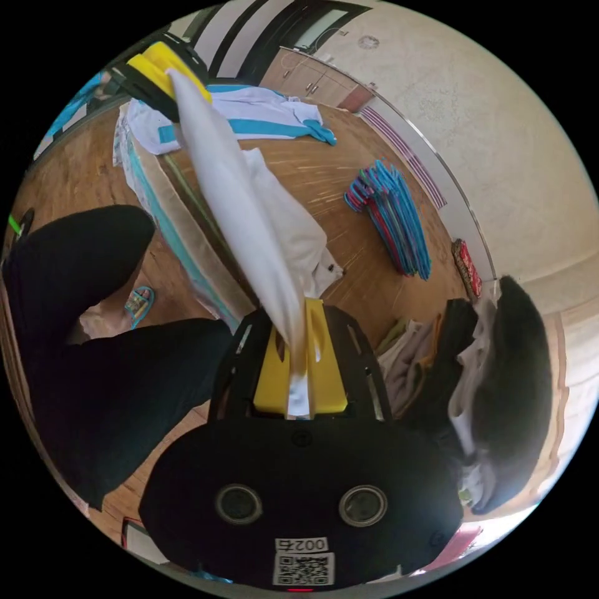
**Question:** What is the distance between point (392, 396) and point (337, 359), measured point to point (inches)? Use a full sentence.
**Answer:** The estimated distance from point (337, 359) to point (392, 396) is 10.8 inches.

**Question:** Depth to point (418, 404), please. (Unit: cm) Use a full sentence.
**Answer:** The z-distance from the camera to point (418, 404) is 18.3 centimetres.

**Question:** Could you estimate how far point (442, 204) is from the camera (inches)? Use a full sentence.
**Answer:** Measured from the camera, point (442, 204) is 48.3 inches away.

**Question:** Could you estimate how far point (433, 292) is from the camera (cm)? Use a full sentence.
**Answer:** The distance from the camera to point (433, 292) is 69.4 centimetres.

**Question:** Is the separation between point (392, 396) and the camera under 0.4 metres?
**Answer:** Yes.

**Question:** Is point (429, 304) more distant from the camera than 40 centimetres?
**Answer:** Yes.

